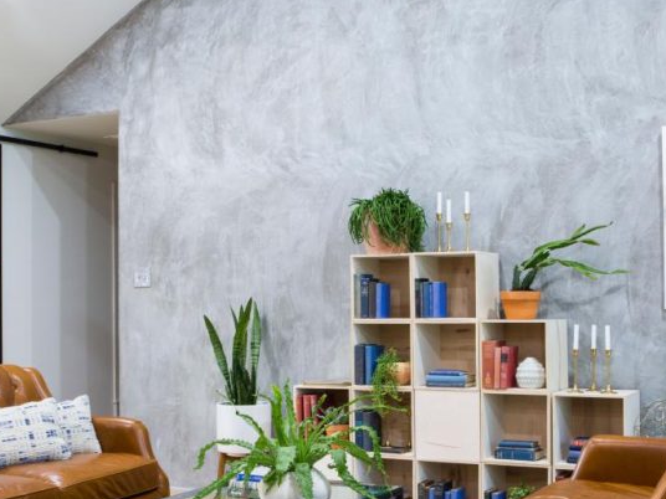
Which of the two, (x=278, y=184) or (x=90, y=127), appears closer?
(x=278, y=184)

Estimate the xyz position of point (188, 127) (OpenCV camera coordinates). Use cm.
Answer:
(-85, -72, 603)

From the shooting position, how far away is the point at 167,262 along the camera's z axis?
6.06 metres

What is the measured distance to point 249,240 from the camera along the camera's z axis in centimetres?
579

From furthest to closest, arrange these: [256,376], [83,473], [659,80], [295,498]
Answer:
[256,376] > [659,80] > [83,473] > [295,498]

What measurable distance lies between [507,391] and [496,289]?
54 cm

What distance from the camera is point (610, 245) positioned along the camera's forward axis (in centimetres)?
481

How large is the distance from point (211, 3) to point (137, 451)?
279 centimetres

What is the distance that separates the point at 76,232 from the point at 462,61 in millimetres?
3441

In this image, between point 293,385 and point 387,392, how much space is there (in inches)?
34.0

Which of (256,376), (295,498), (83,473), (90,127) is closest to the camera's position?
(295,498)

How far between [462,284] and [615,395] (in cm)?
95

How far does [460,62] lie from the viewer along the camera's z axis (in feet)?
17.1

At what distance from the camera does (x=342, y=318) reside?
549cm

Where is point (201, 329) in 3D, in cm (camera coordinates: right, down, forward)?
(-76, 46, 593)

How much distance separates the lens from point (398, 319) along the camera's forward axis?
16.1 feet

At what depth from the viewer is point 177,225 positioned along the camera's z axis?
603 cm

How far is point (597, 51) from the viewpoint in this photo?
489cm

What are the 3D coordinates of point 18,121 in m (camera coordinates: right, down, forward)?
(-2.07, -0.85, 6.72)

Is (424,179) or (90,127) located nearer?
(424,179)

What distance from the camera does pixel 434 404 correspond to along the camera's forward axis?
4.84m

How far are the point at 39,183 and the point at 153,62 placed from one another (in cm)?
146

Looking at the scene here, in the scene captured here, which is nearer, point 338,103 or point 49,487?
point 49,487
